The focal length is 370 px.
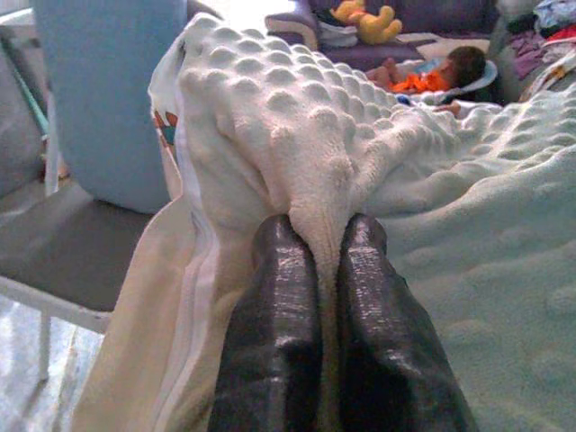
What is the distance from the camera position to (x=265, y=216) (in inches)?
4.29

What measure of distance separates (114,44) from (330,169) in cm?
58.8

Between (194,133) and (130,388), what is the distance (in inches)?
3.15

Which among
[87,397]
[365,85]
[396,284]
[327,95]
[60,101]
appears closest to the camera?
[396,284]

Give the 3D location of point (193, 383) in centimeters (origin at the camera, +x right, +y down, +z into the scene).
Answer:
(-2.2, 3.7, 8.1)

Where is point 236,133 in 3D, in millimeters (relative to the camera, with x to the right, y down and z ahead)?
(-17, -26, 114)

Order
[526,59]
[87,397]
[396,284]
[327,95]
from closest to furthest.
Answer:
[396,284] → [87,397] → [327,95] → [526,59]

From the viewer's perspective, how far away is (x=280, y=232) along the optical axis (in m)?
0.082

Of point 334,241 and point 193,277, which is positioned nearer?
point 334,241

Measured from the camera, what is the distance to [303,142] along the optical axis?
0.101 metres

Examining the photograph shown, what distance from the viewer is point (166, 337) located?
104mm

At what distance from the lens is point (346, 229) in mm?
87

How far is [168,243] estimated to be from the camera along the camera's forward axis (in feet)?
0.401

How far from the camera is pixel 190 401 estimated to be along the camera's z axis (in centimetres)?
7.8

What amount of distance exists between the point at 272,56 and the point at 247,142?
0.199ft

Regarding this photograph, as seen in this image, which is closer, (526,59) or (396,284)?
(396,284)

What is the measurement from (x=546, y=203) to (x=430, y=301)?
4.8 cm

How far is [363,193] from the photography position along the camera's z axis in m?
0.103

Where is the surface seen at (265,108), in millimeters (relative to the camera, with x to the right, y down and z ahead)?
(-8, -35, 118)

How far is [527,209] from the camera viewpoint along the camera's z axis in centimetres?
10.6

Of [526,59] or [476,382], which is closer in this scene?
[476,382]

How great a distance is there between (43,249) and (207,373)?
2.078ft

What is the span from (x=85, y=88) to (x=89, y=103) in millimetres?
24
